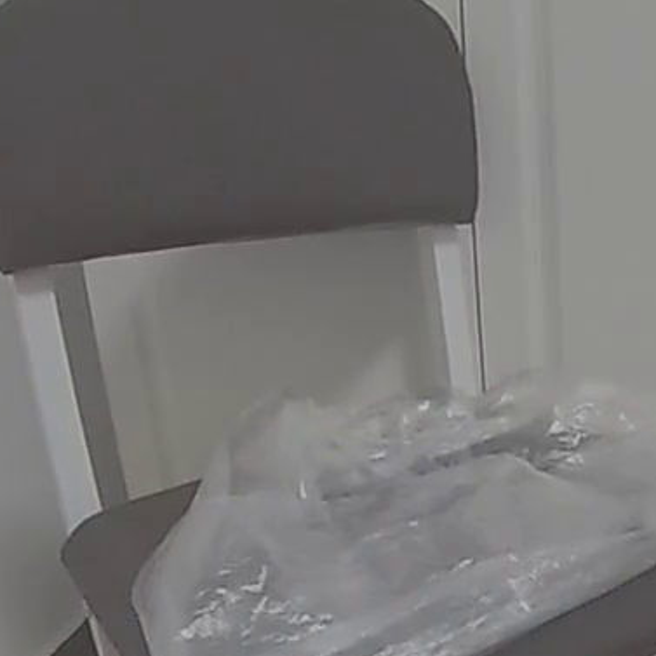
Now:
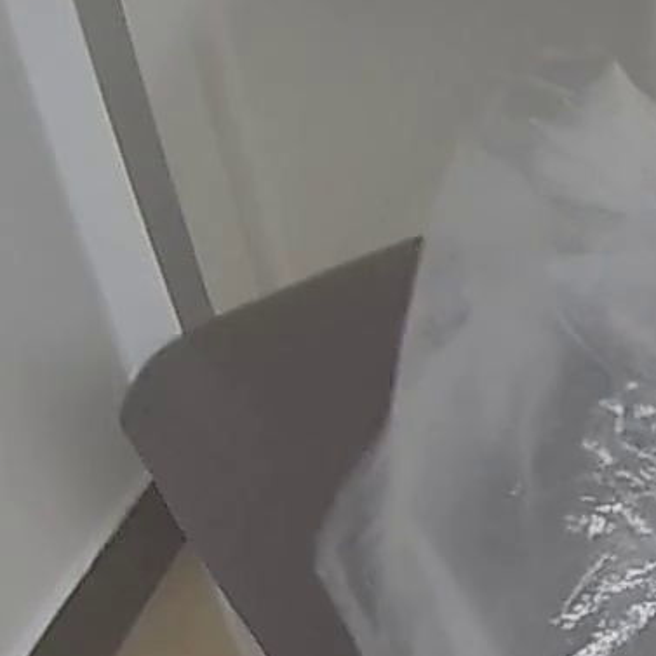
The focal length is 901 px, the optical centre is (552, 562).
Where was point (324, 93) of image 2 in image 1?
[216, 359]
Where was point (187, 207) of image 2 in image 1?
[118, 428]
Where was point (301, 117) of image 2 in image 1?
[200, 374]
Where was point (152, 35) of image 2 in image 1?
[104, 307]
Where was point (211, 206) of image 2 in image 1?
[135, 428]
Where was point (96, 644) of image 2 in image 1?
out of view
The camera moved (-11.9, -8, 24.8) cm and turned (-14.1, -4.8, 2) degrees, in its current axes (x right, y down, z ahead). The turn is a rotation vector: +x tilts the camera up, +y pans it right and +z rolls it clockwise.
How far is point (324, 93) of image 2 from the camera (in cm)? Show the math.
Same point in image 1: (216, 359)
Lens distortion: too large to triangulate
Estimated depth ≈ 54.8 cm
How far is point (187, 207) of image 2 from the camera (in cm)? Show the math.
Same point in image 1: (118, 428)
Lens distortion: too large to triangulate
Estimated depth ≈ 60.5 cm
